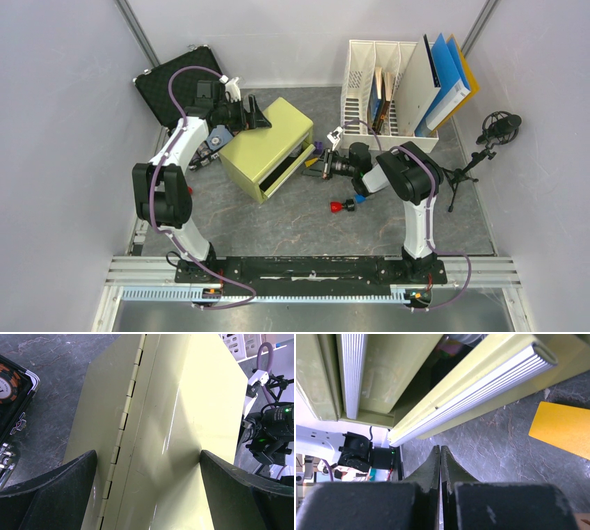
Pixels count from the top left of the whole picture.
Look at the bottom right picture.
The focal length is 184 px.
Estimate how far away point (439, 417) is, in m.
0.148
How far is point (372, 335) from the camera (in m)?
0.117
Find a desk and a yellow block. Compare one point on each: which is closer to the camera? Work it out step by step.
Desk: at (501, 454), depth: about 16.5 cm
Yellow block: at (579, 432), depth: about 9.8 cm
Compare the depths: 9.8 < 16.5
Closer: yellow block
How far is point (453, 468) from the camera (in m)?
0.095
